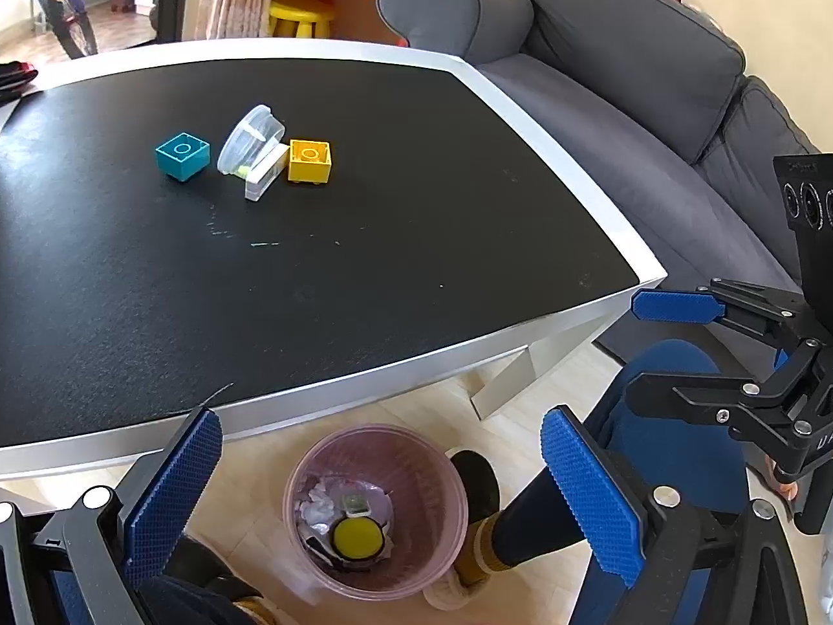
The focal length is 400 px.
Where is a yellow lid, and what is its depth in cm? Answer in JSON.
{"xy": [358, 537], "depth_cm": 51.6}
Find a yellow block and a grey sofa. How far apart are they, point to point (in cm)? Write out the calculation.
Yellow block: at (310, 160), depth ~ 28.7 cm
Grey sofa: at (604, 79), depth ~ 88.8 cm
Offset across the image ~ 88.8 cm
Depth offset = 88.8 - 28.7 = 60.1 cm
Straight-line distance = sqrt(offset across the image**2 + depth offset**2) = sqrt(88.8**2 + 60.1**2) = 107.2 cm
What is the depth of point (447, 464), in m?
0.444
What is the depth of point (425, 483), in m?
0.495
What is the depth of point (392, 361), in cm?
22.9
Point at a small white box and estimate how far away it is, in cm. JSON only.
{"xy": [268, 173], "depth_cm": 27.3}
